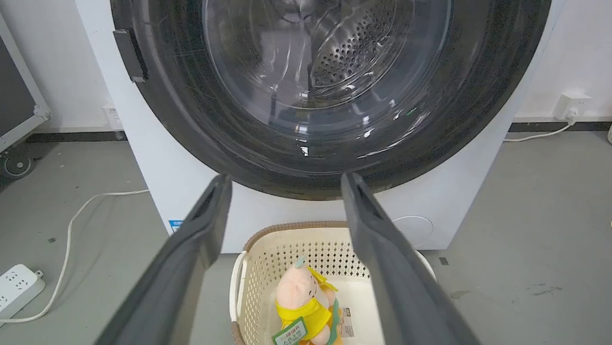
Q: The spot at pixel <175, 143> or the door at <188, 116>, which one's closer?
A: the door at <188, 116>
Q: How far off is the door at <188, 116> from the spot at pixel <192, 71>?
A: 6.0cm
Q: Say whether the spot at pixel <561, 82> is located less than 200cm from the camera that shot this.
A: yes
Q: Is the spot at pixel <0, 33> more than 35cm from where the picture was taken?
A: yes
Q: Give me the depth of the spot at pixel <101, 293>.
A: 57.3cm
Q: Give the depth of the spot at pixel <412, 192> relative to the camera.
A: 51.3cm
